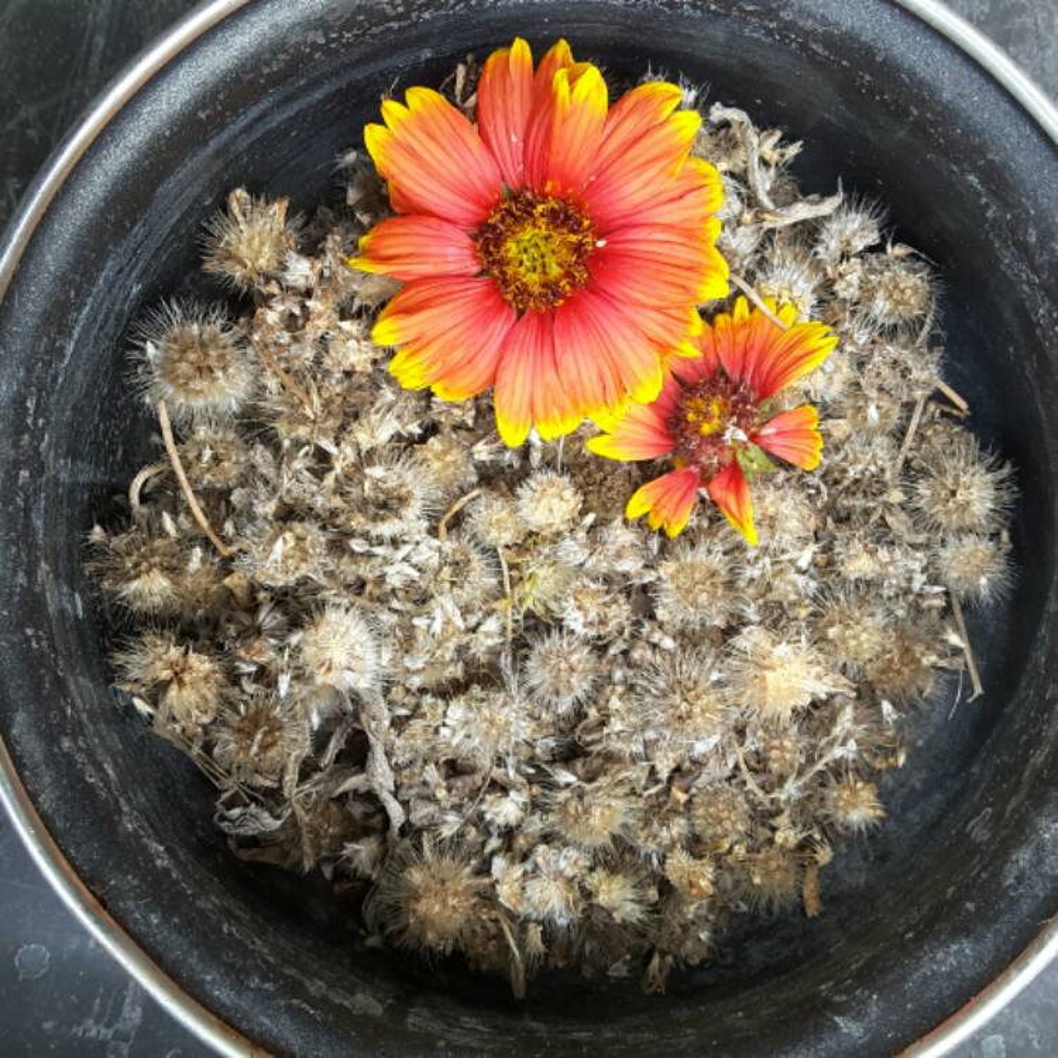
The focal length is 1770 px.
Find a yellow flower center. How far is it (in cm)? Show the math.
Location: (536, 250)
Opposite edges: (512, 196), (560, 303)
Span in the image = √((560 - 512)² + (303 - 196)²) = 117 px
True span ≈ 2.1 cm
Depth = focal length × true span / span in the image = 1770 × 2.1 / 117 = 31.8 cm
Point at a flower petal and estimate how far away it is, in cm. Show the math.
Location: (507, 107)
Opposite edges: (507, 184), (517, 37)
Span in the image = √((517 - 507)² + (184 - 37)²) = 147 px
True span ≈ 2.5 cm
Depth = focal length × true span / span in the image = 1770 × 2.5 / 147 = 30.1 cm
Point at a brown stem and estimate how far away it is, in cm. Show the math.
Location: (186, 483)
Opposite edges: (158, 401), (223, 557)
Span in the image = √((223 - 158)² + (557 - 401)²) = 169 px
True span ≈ 3.2 cm
Depth = focal length × true span / span in the image = 1770 × 3.2 / 169 = 33.5 cm
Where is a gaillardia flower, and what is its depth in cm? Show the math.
Location: (542, 240)
Opposite edges: (542, 435), (559, 43)
Span in the image = √((559 - 542)² + (435 - 43)²) = 392 px
True span ≈ 6.9 cm
Depth = focal length × true span / span in the image = 1770 × 6.9 / 392 = 31.2 cm
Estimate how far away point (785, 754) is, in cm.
34.2
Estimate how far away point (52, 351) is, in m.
0.31
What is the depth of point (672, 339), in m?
0.31
